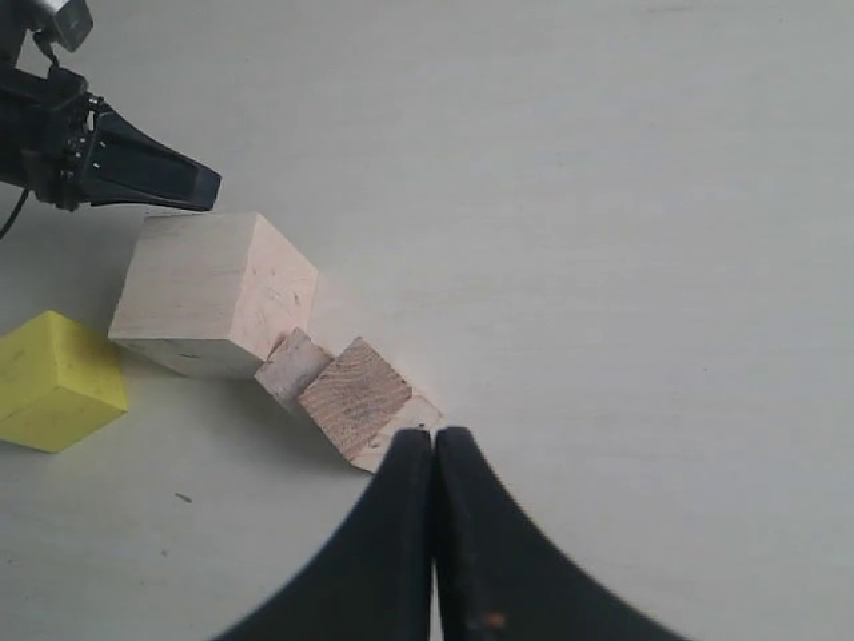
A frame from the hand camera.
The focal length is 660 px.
[INFO] the mid cube @ (356, 399) separation from fingertips: 22.6 centimeters.
